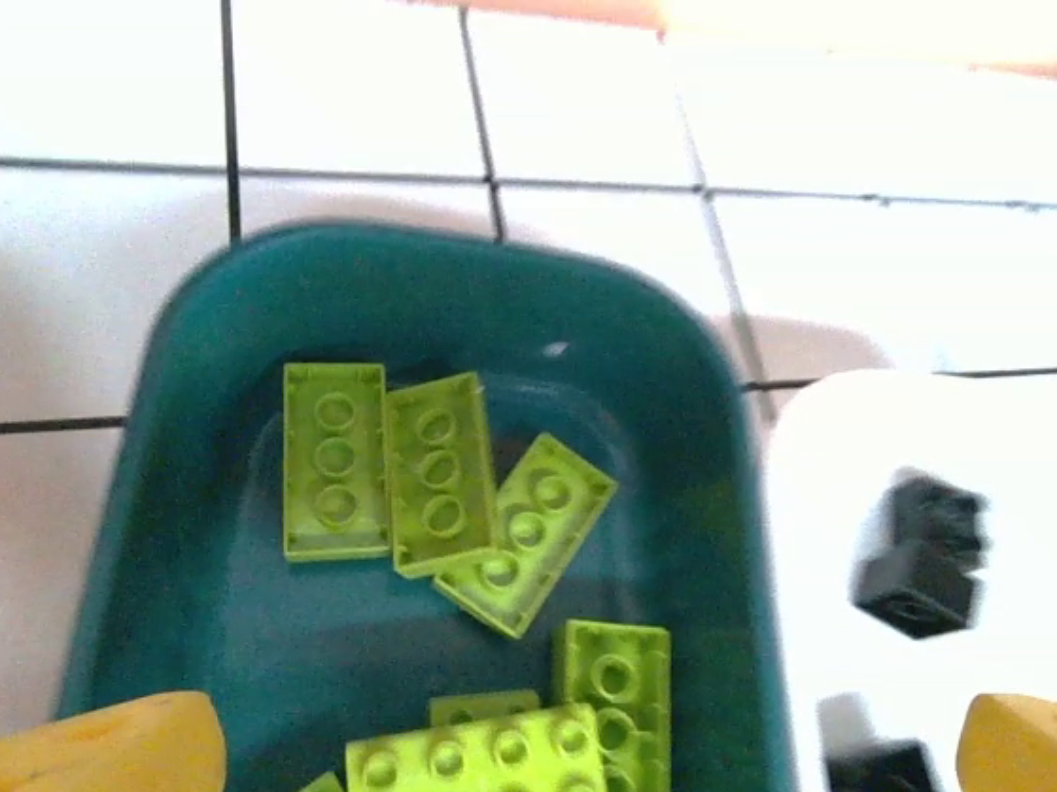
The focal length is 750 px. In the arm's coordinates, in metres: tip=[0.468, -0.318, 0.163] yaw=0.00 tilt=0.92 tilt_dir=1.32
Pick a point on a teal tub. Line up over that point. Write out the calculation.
Teal tub: pixel (186, 492)
Spot straight below the gripper: (457, 757)
Error right in the picture ≈ -0.075 m
Error up in the picture ≈ 0.066 m
Picture right, in the arm's axes = (cos(yaw), sin(yaw)) = (cos(0.00), sin(0.00)) = (1.000, 0.000)
Picture up, in the arm's axes = (-sin(yaw), cos(yaw)) = (0.000, 1.000)
Move = error right · picture right + error up · picture up = -0.075 · (1.000, 0.000) + 0.066 · (0.000, 1.000) = (-0.075, 0.066) m
Target = tip + move = (0.468, -0.318) + (-0.075, 0.066) = (0.393, -0.252) m
Length of the move = √((-0.075)² + 0.066²) = 0.100 m
Lined up to begin with (within 0.02 m)? 0.100 ≥ 0.02, so no
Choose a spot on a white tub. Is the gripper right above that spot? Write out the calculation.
White tub: pixel (1035, 492)
Spot straight below the gripper: (457, 757)
Error right in the picture ≈ 0.226 m
Error up in the picture ≈ 0.100 m
Picture right, in the arm's axes = (cos(yaw), sin(yaw)) = (cos(0.00), sin(0.00)) = (1.000, 0.000)
Picture up, in the arm's axes = (-sin(yaw), cos(yaw)) = (0.000, 1.000)
Move = error right · picture right + error up · picture up = 0.226 · (1.000, 0.000) + 0.100 · (0.000, 1.000) = (0.226, 0.100) m
Target = tip + move = (0.468, -0.318) + (0.226, 0.100) = (0.694, -0.218) m
Length of the move = √(0.226² + 0.100²) = 0.247 m
Lined up (within 0.02 m)? 0.247 ≥ 0.02, so no
